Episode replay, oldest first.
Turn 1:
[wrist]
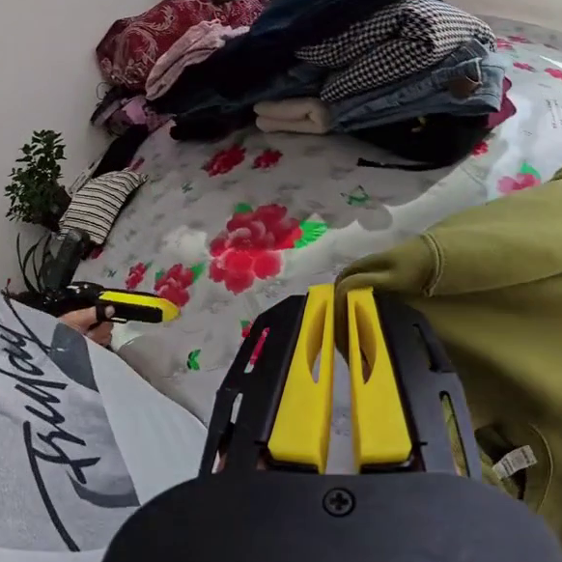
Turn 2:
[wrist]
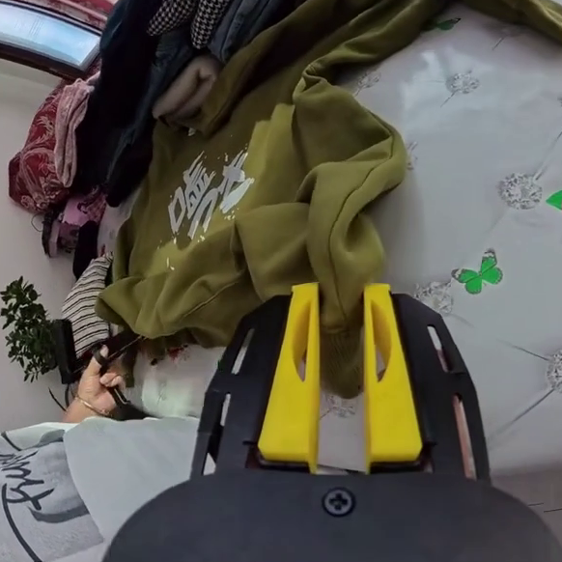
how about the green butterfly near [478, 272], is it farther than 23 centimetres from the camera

no

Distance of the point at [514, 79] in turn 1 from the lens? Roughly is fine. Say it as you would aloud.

forty-five centimetres

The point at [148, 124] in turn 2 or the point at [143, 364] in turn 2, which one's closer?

the point at [143, 364] in turn 2

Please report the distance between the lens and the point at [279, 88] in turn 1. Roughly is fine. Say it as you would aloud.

forty-nine centimetres

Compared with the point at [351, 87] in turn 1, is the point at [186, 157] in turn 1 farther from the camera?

yes

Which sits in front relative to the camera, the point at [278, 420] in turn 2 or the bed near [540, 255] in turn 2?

the point at [278, 420] in turn 2

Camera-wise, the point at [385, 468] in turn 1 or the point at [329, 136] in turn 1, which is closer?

the point at [385, 468] in turn 1

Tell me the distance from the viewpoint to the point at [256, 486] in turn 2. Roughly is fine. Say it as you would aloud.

five centimetres

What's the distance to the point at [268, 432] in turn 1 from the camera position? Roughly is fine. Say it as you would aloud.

six centimetres

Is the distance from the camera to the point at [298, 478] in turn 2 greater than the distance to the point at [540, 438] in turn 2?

no

